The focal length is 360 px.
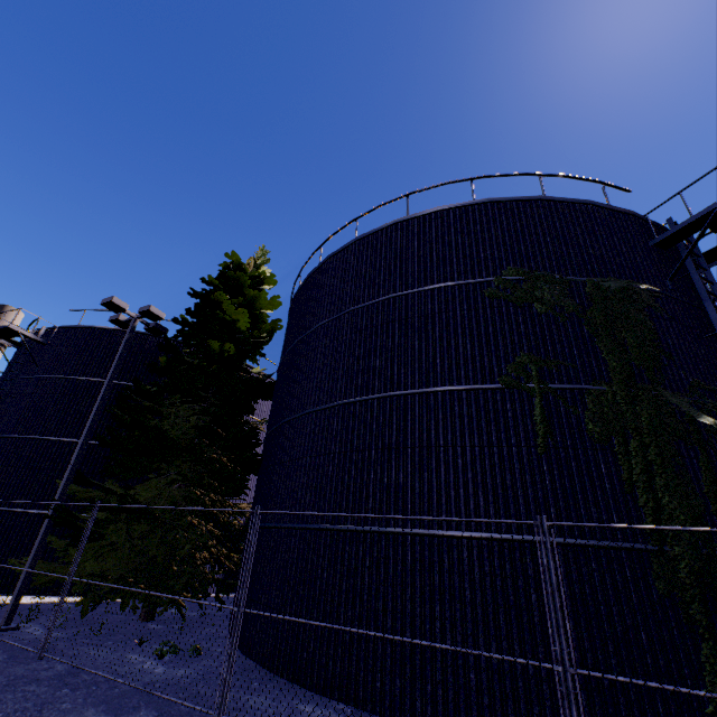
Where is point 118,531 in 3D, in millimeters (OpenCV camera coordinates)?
(-7263, 5232, 10836)

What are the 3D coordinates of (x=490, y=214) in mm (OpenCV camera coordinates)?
(3916, -4282, 10664)

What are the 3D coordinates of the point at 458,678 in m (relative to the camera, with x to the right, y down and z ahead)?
(1.70, 5.41, 6.06)

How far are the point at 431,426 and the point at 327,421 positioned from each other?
3049mm

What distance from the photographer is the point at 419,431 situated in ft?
27.2

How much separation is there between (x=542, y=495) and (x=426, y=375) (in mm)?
3502

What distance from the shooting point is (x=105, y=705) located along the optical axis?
19.5 ft

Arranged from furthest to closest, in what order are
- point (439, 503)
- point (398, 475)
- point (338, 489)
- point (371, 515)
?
point (338, 489) > point (398, 475) > point (439, 503) > point (371, 515)

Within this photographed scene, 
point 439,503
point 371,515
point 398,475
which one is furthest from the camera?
point 398,475

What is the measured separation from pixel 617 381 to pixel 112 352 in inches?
858

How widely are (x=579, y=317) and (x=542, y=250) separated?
229 centimetres

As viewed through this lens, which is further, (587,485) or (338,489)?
(338,489)

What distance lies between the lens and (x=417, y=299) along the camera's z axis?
1005 cm

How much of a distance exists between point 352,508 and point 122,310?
37.6ft

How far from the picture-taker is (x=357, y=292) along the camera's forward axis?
37.4 feet

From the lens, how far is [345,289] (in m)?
11.9

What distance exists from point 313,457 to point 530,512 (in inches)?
211

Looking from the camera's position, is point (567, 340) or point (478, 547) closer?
point (478, 547)

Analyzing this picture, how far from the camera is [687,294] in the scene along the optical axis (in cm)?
1005

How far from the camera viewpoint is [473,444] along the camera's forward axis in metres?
7.75

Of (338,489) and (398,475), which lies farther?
(338,489)

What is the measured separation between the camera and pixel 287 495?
996 centimetres

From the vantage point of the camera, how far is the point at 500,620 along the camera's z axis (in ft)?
20.6
